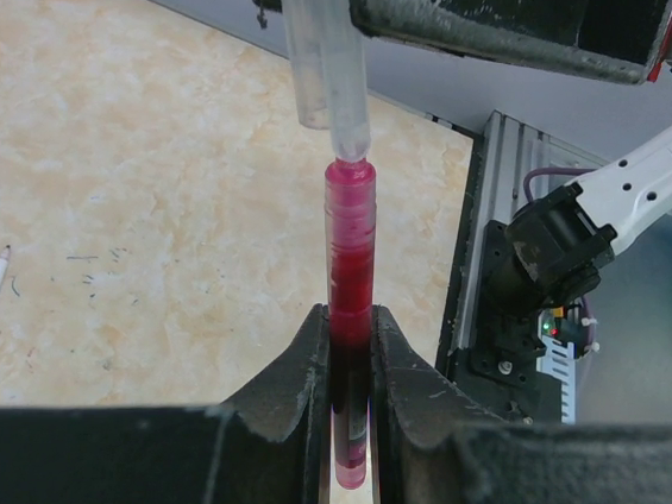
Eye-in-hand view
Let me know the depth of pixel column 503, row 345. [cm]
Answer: 49.8
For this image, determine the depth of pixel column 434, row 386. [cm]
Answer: 9.1
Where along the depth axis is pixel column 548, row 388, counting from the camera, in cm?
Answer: 49.4
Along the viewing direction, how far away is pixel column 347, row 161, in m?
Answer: 0.085
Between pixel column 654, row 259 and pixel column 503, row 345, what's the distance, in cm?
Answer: 29.9
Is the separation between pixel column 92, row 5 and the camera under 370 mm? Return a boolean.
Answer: False
